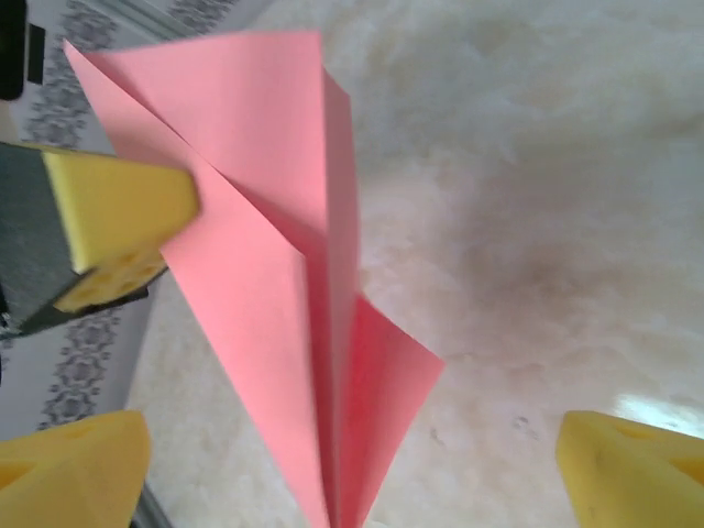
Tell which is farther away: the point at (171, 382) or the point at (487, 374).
the point at (171, 382)
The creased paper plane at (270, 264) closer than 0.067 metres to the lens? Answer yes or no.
no
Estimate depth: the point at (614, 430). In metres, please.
0.078 metres
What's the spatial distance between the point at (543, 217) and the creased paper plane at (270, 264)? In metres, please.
0.162 metres
